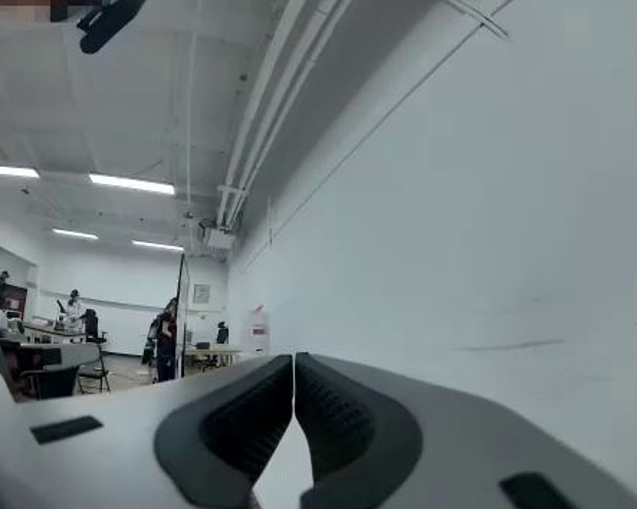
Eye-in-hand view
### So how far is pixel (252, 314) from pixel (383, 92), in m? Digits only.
2.242

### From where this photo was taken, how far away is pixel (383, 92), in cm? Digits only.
103.2

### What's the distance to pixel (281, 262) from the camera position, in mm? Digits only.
2134

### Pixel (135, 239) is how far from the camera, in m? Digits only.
4.556

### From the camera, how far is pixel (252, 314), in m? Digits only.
2.237

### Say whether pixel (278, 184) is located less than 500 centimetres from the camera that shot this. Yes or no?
Yes

